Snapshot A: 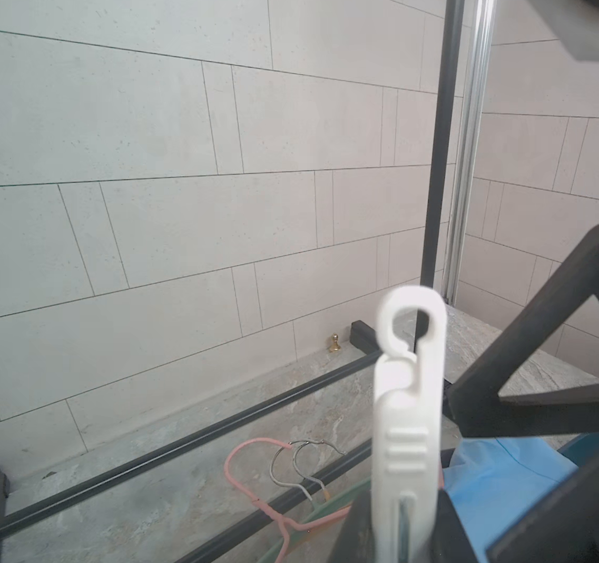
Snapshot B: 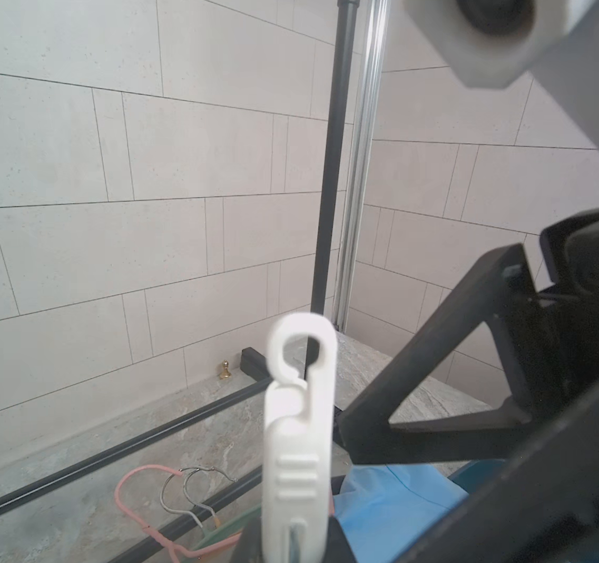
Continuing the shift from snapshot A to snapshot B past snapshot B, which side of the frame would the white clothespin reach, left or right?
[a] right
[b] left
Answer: b
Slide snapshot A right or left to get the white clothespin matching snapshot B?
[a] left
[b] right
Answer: a
